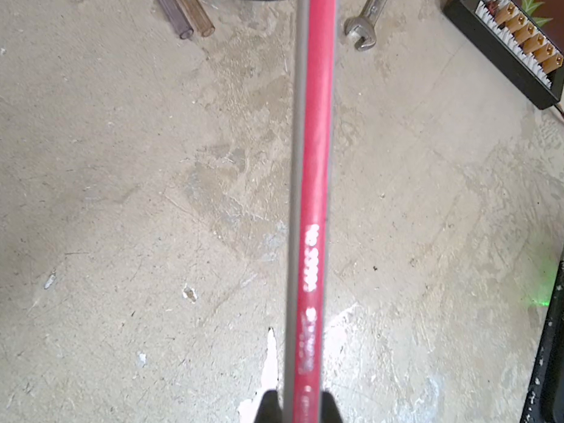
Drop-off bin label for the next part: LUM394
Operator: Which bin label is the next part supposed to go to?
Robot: It should go to the bin labelled LUM394.
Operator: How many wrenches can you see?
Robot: There is one wrench in view.
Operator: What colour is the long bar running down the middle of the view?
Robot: It's a pinkish red.
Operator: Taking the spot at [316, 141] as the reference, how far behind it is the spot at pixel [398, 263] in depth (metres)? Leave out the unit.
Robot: 0.230
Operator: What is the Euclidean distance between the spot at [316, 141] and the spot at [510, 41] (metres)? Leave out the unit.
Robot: 0.404
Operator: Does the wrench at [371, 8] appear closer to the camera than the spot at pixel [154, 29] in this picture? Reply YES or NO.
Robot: NO
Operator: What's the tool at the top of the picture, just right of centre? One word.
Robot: Wrench
